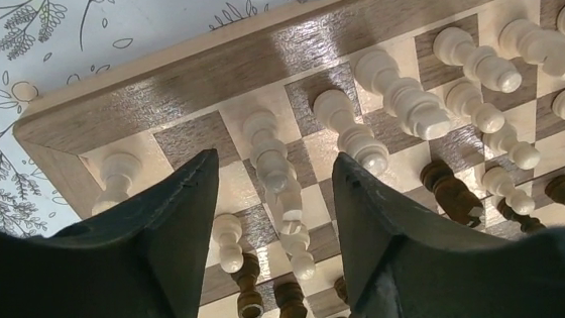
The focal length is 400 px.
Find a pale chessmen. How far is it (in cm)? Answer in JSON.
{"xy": [453, 47], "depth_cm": 16.7}
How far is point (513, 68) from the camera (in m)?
0.14
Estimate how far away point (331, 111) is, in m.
0.17
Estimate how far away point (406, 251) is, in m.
0.07
